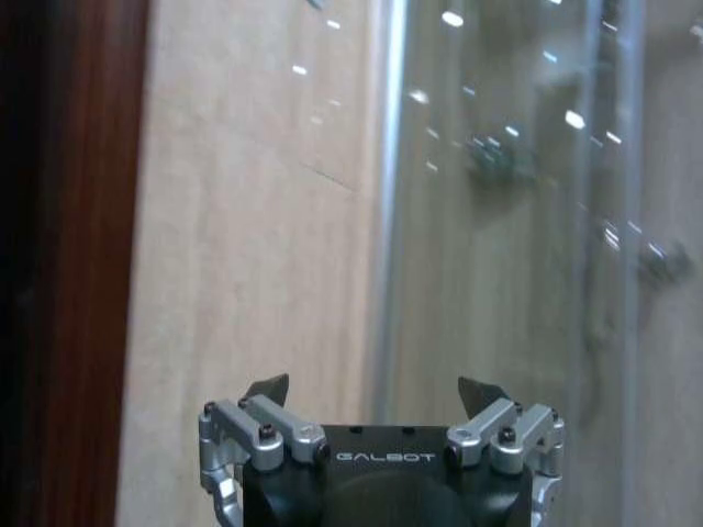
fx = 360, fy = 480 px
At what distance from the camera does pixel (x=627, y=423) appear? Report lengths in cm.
Depth: 59.0 centimeters.

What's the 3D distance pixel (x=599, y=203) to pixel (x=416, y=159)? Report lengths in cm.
Straight line: 35.3 centimeters.

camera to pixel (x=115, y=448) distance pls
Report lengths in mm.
The camera is 361 millimeters from pixel (x=115, y=448).

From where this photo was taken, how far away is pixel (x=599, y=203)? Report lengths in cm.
I'd say 61.7 centimeters.

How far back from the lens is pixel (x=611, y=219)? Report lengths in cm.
The depth is 61.3 centimeters.

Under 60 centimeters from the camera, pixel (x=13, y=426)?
Yes

